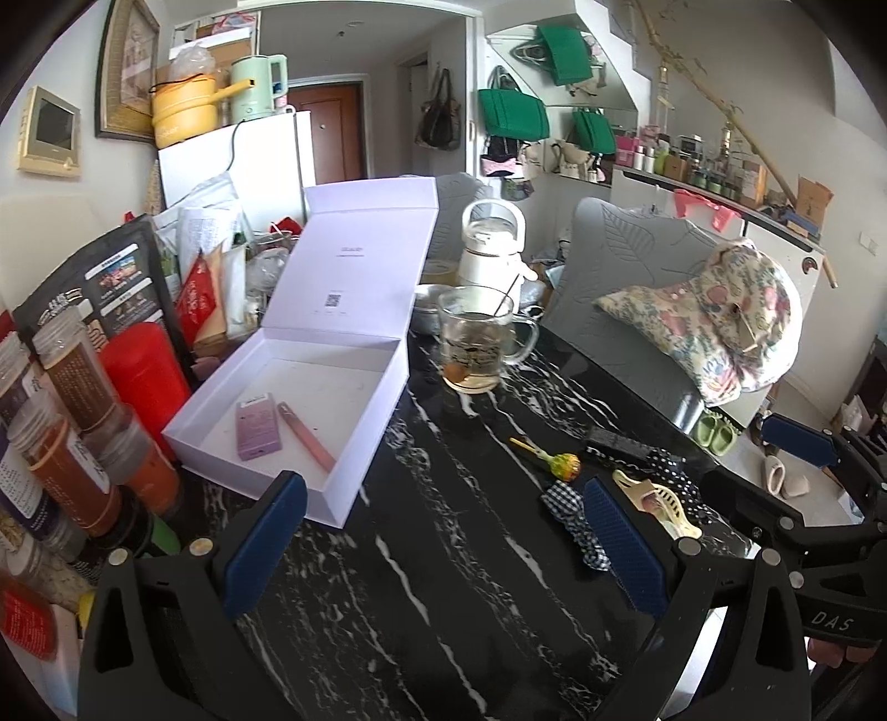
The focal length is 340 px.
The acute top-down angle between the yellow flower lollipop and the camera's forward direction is 56 deg.
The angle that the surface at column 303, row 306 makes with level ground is 34 deg.
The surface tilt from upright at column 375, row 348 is 0 deg.
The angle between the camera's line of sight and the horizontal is 35 deg.
